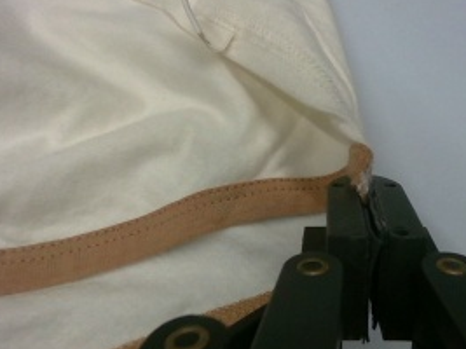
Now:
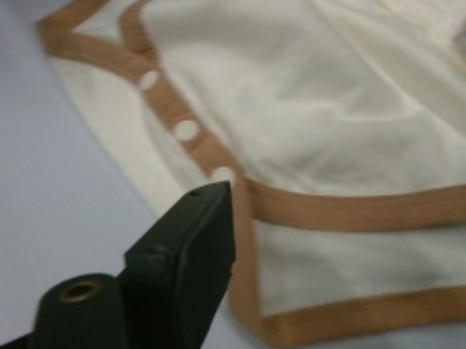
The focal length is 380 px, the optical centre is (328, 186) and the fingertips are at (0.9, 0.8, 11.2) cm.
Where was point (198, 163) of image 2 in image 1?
out of view
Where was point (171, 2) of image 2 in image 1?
out of view
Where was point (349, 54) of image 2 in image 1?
[49, 70]
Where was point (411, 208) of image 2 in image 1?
[150, 231]
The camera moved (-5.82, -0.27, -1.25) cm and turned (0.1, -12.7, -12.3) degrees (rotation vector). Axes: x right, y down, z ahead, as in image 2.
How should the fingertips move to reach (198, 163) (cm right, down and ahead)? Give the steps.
In image 1: out of view, so can't triangulate
Depth ≈ 14.2 cm
Right of the camera = (x - centre x) · depth / focal length = (198 - 328) · 14.2 / 380 = -4.9 cm
Down from the camera = (y - centre y) · depth / focal length = (163 - 186) · 14.2 / 380 = -0.9 cm
Offset = (right, down, depth) - fingertips = (-4.9, -0.9, 14.2) - (0.9, 0.8, 11.2) = (-5.8, -1.7, 3.0) cm
Is that point where the fingertips would close? no
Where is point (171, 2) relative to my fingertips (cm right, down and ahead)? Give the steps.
In image 1: out of view, so can't triangulate
Depth ≈ 15.8 cm
Right of the camera = (x - centre x) · depth / focal length = (171 - 328) · 15.8 / 380 = -6.5 cm
Down from the camera = (y - centre y) · depth / focal length = (2 - 186) · 15.8 / 380 = -7.7 cm
Offset = (right, down, depth) - fingertips = (-6.5, -7.7, 15.8) - (0.9, 0.8, 11.2) = (-7.4, -8.5, 4.6) cm
Is that point where the fingertips would close? no
